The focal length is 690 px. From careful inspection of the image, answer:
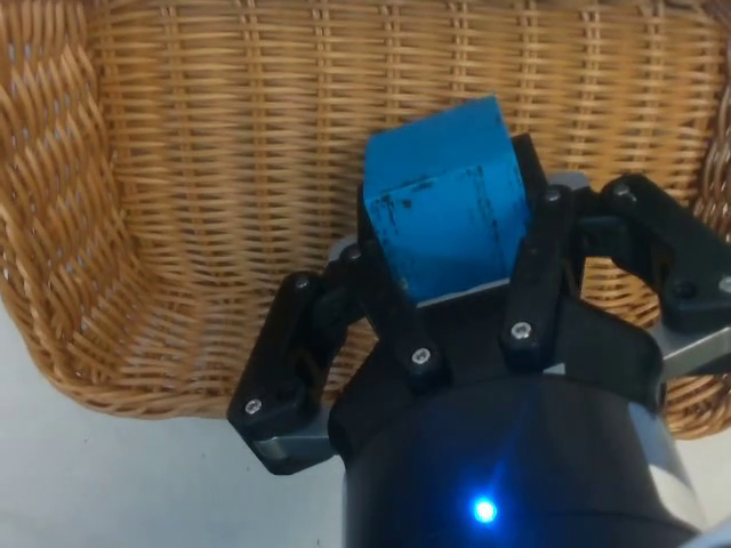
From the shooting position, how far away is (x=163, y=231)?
298 mm

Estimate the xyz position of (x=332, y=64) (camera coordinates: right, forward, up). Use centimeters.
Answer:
(-1.3, 26.3, 8.4)

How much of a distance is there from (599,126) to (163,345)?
0.665 ft

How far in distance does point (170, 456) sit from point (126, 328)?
0.367 ft

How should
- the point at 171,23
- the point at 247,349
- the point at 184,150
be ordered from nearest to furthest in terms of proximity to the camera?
the point at 171,23, the point at 184,150, the point at 247,349

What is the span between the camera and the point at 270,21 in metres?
0.255

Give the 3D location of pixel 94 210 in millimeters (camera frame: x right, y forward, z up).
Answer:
(-110, 281, 30)

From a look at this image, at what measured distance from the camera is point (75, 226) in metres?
0.273

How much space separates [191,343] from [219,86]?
11.1cm

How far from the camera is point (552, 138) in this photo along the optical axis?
27.7 cm

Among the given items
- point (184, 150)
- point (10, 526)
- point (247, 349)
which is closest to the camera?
point (184, 150)

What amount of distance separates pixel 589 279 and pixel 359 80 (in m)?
0.138

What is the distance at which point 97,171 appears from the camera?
27.7cm

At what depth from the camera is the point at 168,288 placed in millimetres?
314

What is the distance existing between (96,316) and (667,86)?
0.245 meters

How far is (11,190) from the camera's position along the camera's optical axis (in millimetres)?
241

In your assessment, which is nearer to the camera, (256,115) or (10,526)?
(256,115)

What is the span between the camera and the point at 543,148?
0.915 ft

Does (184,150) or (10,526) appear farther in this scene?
(10,526)

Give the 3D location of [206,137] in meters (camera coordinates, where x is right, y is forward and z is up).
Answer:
(-0.064, 0.276, 0.059)

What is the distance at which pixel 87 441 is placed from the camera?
0.381m

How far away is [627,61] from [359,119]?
0.103 m

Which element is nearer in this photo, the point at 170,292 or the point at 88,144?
the point at 88,144
